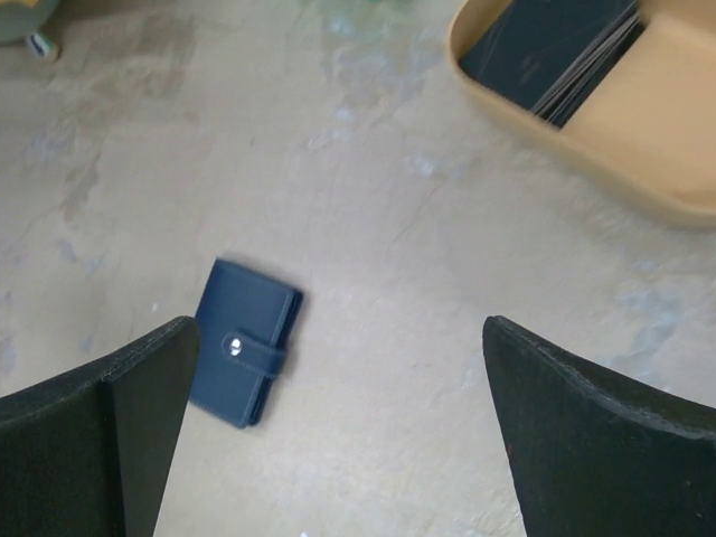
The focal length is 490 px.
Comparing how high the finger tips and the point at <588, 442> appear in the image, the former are higher.
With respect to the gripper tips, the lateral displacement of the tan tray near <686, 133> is 18.5cm right.
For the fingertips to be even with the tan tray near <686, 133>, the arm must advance 13.9cm.
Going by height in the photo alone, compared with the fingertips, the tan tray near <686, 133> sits higher.
